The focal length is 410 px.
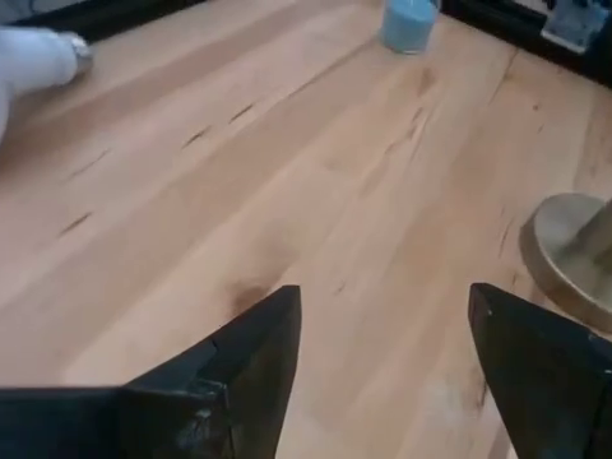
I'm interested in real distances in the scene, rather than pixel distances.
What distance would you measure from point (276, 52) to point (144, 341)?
0.263m

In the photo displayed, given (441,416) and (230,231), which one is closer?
(441,416)

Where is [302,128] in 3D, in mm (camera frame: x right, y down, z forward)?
(-1, -72, 295)

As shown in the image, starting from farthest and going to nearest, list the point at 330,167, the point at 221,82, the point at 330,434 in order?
the point at 221,82 → the point at 330,167 → the point at 330,434

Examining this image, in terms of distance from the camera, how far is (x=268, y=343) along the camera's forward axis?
0.082 meters

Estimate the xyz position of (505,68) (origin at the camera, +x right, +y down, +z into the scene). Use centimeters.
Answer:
(20.3, -16.4, 40.1)

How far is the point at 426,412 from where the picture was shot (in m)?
0.179

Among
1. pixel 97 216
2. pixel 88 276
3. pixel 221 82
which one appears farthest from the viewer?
pixel 221 82

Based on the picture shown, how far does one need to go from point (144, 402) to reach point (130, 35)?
363 mm

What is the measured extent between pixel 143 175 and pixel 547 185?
278mm

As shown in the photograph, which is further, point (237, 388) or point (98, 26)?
point (98, 26)

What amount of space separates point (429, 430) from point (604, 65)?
17.25 inches

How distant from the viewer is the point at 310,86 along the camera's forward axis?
329mm

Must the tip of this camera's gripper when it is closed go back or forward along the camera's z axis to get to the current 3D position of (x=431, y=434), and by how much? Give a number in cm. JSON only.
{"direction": "forward", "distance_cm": 6.5}

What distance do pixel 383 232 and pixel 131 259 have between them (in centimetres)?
13.5

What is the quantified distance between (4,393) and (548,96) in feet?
1.491

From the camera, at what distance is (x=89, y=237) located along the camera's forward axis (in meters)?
0.216

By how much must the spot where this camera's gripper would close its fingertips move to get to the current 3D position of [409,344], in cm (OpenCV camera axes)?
(3.0, 3.7, 9.1)

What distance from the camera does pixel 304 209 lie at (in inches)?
9.70

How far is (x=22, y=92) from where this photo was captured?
247 millimetres

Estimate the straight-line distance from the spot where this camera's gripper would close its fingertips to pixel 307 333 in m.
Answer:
0.095

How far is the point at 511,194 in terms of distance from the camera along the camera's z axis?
28.1cm

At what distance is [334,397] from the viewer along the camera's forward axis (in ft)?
0.587

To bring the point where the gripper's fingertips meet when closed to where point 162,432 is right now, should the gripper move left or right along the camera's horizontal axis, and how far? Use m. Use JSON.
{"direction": "left", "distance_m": 0.037}

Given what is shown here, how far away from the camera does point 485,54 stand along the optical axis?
0.413m

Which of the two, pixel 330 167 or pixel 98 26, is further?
pixel 98 26

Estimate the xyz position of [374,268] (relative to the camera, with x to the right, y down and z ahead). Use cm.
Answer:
(3.8, 2.1, 22.5)
